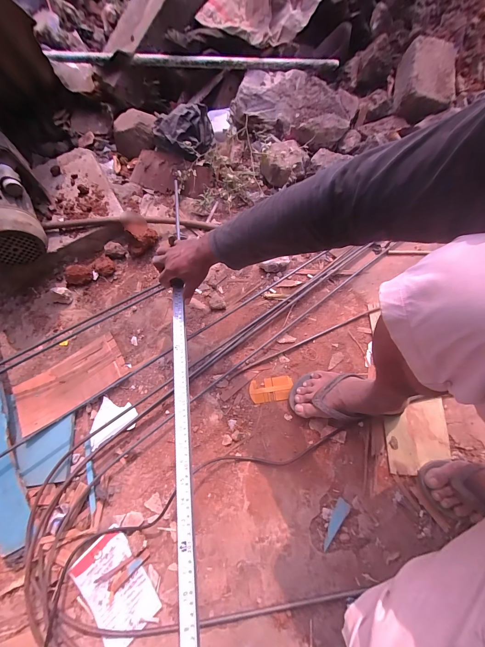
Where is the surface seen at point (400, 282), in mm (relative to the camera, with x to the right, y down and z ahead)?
(138, -35, 225)

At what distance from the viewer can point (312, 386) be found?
23.07 inches

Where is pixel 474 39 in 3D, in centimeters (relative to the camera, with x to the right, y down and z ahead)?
(71.5, -87.6, 79.6)

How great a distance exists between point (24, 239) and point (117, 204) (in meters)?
0.26

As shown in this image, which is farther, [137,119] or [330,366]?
[137,119]

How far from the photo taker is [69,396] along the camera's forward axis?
60.3 centimetres

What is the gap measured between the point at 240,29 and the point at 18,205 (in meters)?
0.87

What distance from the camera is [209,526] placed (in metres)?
0.52

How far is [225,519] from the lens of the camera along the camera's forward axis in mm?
524

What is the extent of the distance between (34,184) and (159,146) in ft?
1.20

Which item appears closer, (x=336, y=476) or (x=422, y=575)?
(x=422, y=575)

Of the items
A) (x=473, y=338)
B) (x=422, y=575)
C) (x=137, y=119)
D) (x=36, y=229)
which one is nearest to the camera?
(x=473, y=338)

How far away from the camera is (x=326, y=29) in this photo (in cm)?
86.5

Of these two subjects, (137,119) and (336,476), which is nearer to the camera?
(336,476)

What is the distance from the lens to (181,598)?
33.3 cm

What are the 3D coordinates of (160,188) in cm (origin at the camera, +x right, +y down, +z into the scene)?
(-26.0, -42.6, 81.5)

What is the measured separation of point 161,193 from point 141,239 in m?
0.21

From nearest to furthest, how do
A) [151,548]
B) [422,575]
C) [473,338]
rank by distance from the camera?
[473,338] → [422,575] → [151,548]

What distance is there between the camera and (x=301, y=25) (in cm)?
79.2

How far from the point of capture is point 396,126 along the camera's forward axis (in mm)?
810

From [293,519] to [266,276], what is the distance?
56.2 cm

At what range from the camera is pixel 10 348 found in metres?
0.67

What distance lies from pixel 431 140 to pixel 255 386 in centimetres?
52.0
